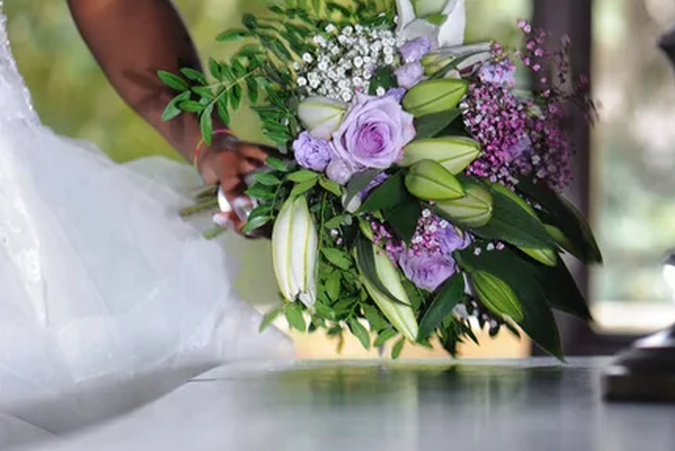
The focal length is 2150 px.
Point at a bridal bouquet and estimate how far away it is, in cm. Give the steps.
Location: (402, 168)
Endpoints: (242, 21), (587, 316)
Size in the image = sqrt((587 - 242)^2 + (316 - 21)^2) = 454 px
True size: about 39.6 cm
Depth = focal length * true size / size in the image = 2150 * 39.6 / 454 = 187.5 cm
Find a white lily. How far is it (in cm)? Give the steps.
Location: (295, 252)
Endpoints: (294, 198), (305, 305)
Size in the image = sqrt((305 - 294)^2 + (305 - 198)^2) = 108 px
True size: about 9.1 cm
Depth = focal length * true size / size in the image = 2150 * 9.1 / 108 = 181.2 cm
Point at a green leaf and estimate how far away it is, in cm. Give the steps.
Location: (523, 293)
Endpoints: (487, 252), (562, 359)
Size in the image = sqrt((562 - 487)^2 + (359 - 252)^2) = 131 px
True size: about 11.3 cm
Depth = focal length * true size / size in the image = 2150 * 11.3 / 131 = 185.5 cm
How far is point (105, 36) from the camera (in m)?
2.231
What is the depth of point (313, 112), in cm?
184.9
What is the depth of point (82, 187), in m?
2.313
